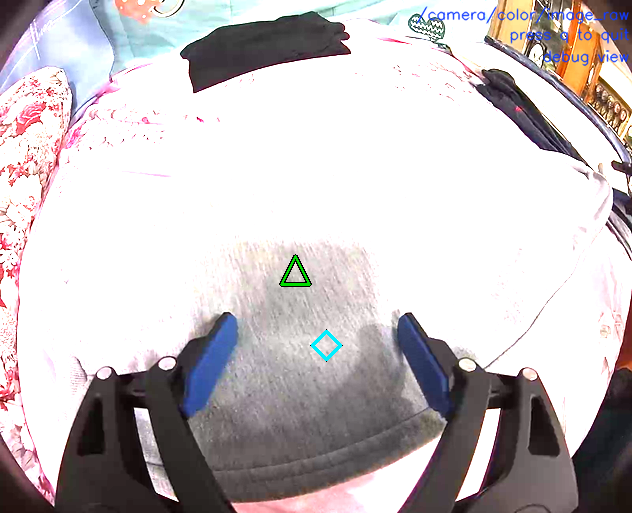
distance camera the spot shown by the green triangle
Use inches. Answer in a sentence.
The camera is 4.8 inches from the spot shown by the green triangle.
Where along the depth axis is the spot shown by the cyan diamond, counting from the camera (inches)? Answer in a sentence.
Its depth is about 4.2 inches.
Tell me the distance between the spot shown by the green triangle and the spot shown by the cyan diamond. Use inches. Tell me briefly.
~1.6 inches
